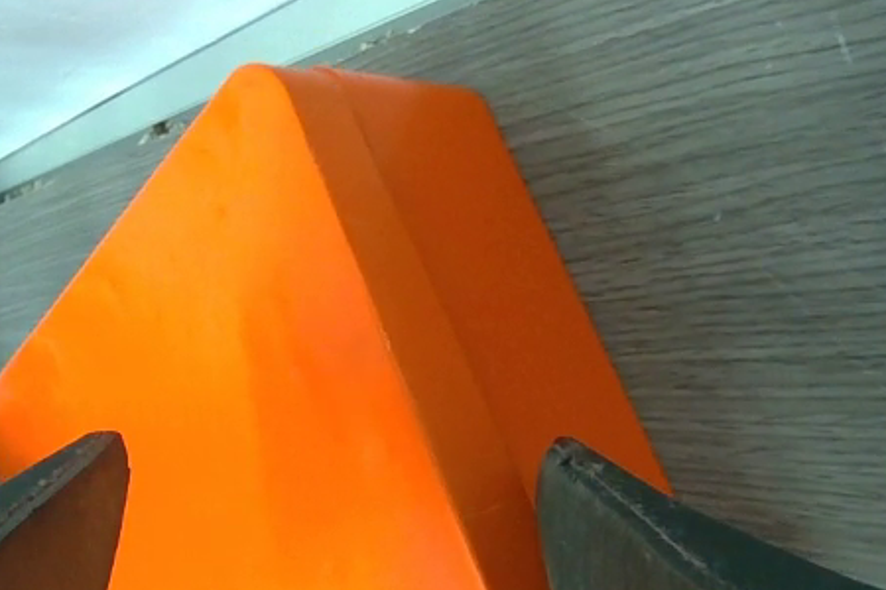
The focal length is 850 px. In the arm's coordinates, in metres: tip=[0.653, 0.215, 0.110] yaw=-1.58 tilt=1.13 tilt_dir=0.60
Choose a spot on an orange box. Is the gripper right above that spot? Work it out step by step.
Orange box: at (314, 327)
Where the gripper would land: (379, 443)
Error right in the image ≈ -0.016 m
Error up in the image ≈ 0.022 m
Image right, in the arm's axes = (cos(yaw), sin(yaw)) = (cos(-1.58), sin(-1.58)) = (-0.009, -1.000)
Image up, in the arm's axes = (-sin(yaw), cos(yaw)) = (1.000, -0.009)
Move = error right · image right + error up · image up = -0.016 · (-0.009, -1.000) + 0.022 · (1.000, -0.009) = (0.022, 0.016) m
Target = tip + move = (0.653, 0.215) + (0.022, 0.016) = (0.675, 0.231) m
Distance to move = √(0.022² + 0.016²) = 0.027 m
Lined up (within 0.02 m)? 0.027 ≥ 0.02, so no
